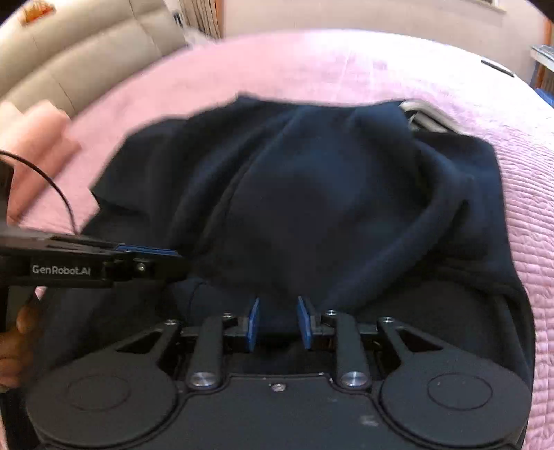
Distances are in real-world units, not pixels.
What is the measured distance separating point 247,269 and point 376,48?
89.9cm

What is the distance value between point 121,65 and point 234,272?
1377mm

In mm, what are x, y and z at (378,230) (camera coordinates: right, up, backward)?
(67, 9, -169)

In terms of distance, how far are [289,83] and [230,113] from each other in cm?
31.2

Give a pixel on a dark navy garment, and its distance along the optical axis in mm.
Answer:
(311, 190), 182 mm

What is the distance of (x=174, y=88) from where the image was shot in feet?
1.933

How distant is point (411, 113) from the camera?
23.8 centimetres

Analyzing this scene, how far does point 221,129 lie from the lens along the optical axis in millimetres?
226

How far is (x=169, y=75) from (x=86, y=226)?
77.4cm

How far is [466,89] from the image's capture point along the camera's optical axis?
0.418 m

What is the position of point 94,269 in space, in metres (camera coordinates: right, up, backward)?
(-0.116, -0.016, -0.128)

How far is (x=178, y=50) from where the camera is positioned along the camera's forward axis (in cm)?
118.2

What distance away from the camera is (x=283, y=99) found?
400 millimetres

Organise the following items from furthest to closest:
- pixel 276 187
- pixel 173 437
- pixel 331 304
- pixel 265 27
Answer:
pixel 265 27, pixel 276 187, pixel 331 304, pixel 173 437

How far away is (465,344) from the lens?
13.9 cm

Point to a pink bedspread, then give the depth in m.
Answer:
[311, 62], 0.547 m

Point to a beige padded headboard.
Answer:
[69,52]

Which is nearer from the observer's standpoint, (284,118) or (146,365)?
(146,365)

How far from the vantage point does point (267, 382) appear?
2.24 inches

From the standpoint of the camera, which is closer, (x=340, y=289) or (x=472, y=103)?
(x=340, y=289)
